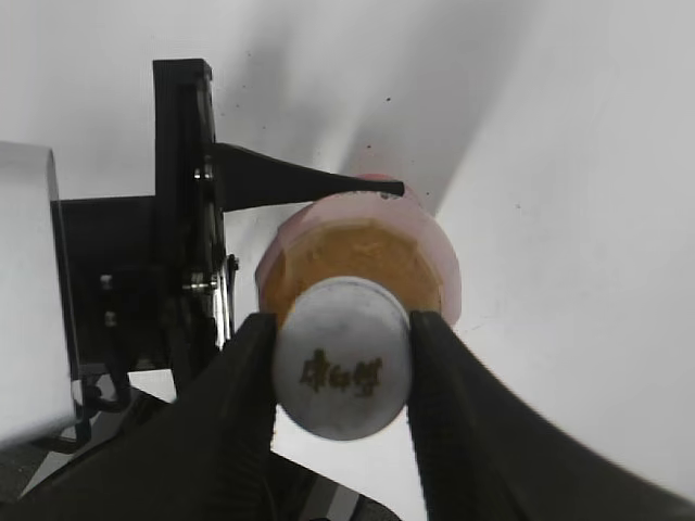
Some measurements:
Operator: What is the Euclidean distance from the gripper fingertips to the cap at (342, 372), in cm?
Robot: Approx. 2.0 centimetres
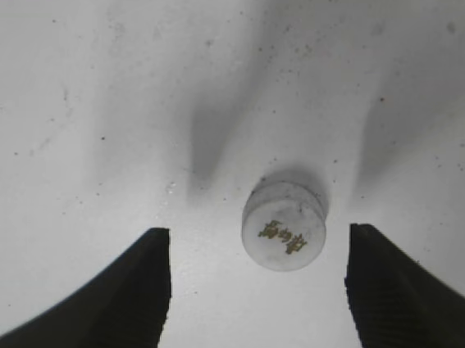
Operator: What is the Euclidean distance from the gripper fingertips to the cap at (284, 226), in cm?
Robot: Approx. 1.4 centimetres
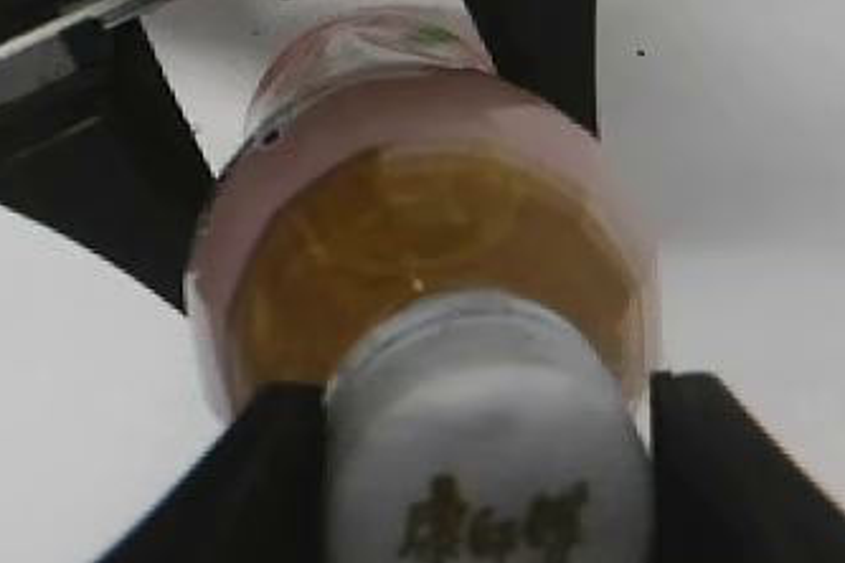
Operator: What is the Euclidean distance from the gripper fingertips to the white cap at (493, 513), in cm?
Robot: Approx. 2.0 centimetres
